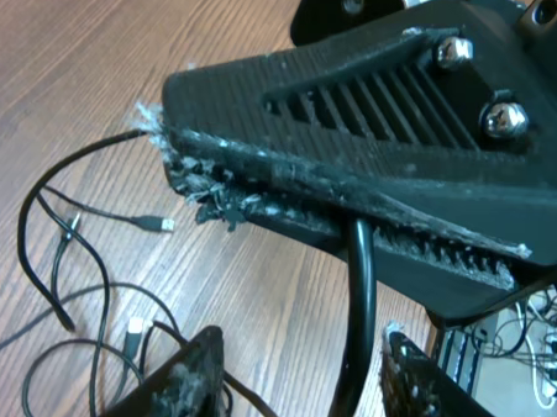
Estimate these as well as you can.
From the viewpoint of this shot, is the spot at pixel <125, 299> under 0.3 meters away? (Y/N)
N
From the viewpoint of this shot, is the spot at pixel <199, 232> under 1 meter away? (Y/N)
Y
From the viewpoint of this shot, is the spot at pixel <481, 22> under 0.2 meters away? (Y/N)
Y
From the viewpoint of this shot, is the spot at pixel <183, 104> under 0.087 meters away? (Y/N)
Y
From the viewpoint of this shot, is the spot at pixel <303, 255> under 0.2 meters away? (Y/N)
N
From the viewpoint of this shot, is the spot at pixel <22, 201> under 0.21 meters away? (Y/N)
N
